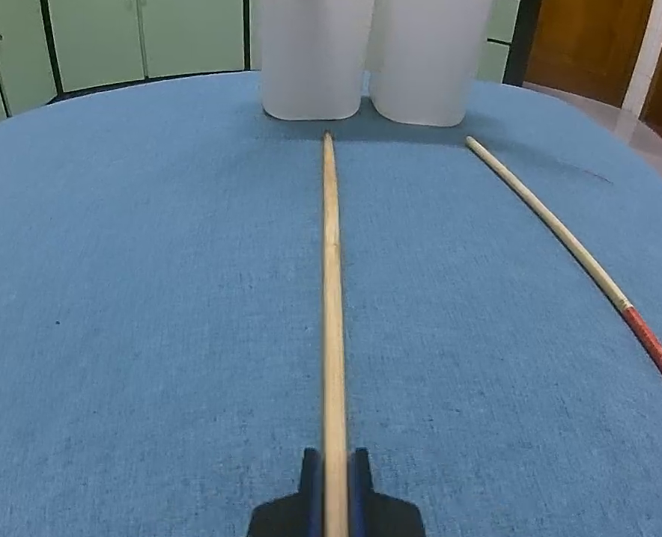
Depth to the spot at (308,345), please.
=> Approximately 0.152 m.
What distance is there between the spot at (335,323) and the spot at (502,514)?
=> They're about 0.083 m apart.
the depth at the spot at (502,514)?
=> Around 0.108 m.
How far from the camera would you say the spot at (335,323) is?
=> Estimated at 0.156 m.
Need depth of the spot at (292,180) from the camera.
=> 0.234 m, roughly.
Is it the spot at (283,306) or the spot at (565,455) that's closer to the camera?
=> The spot at (565,455) is nearer the lens.
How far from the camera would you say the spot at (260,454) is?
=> It's roughly 0.121 m from the lens.
